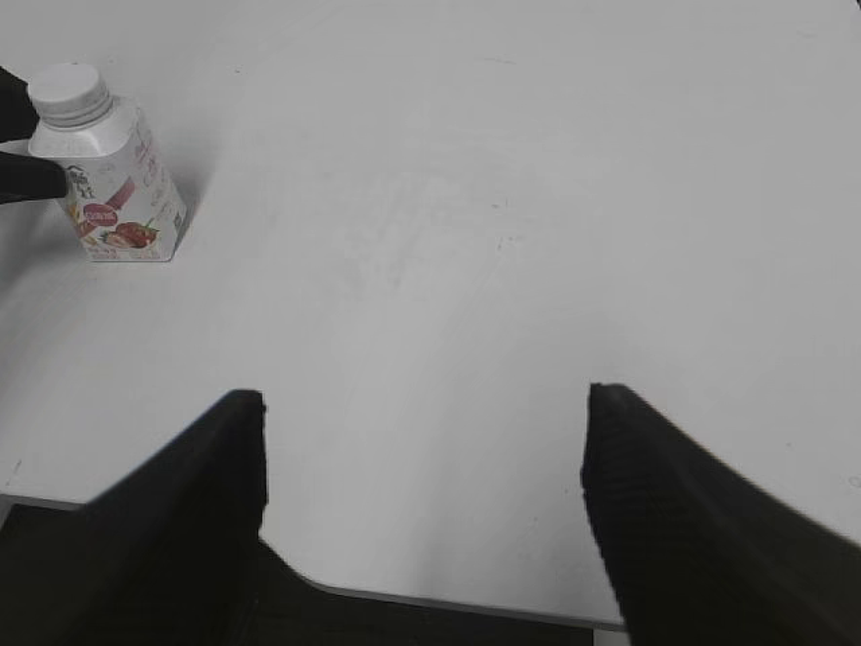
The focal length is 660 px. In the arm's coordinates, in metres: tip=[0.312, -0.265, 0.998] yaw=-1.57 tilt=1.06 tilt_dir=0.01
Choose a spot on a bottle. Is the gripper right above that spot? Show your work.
Bottle: pixel (115, 182)
Spot straight below the gripper: (433, 644)
Gap right in the image ≈ -0.181 m
Gap up in the image ≈ 0.238 m
Image right, in the arm's axes = (cos(yaw), sin(yaw)) = (cos(-1.57), sin(-1.57)) = (0.001, -1.000)
Image up, in the arm's axes = (-sin(yaw), cos(yaw)) = (1.000, 0.001)
Move = gap right × image right + gap up × image up = -0.181 × (0.001, -1.000) + 0.238 × (1.000, 0.001) = (0.238, 0.181) m
Goal = tip + move = (0.312, -0.265) + (0.238, 0.181) = (0.550, -0.084) m
Length of the move = √(0.238² + 0.181²) = 0.299 m
Lined up (within 0.02 m)? 0.299 ≥ 0.02, so no
